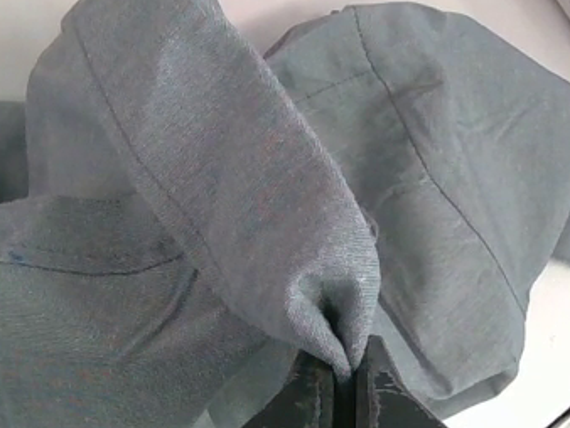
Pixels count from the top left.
Prompt: Distance between the surface at (54, 123) and the surface at (543, 171) please
A rough figure will do. Don't use digits.
Response: twenty-five centimetres

Prompt: How much distance separates the camera from the surface at (172, 258)? A rough figure will do. Don't use digits.
Response: nineteen centimetres

Prompt: Who's closer to the camera, the surface at (339, 88) or the surface at (54, 123)?
Response: the surface at (54, 123)

Prompt: Next: depth of the surface at (543, 171) minus depth of the surface at (4, 262). A rough figure will do. Don't use digits.
Response: fifteen centimetres

Prompt: Please tell me the depth of the surface at (297, 182) as seen from the camera. A rough figure will do. Don't use digits.
Response: thirteen centimetres

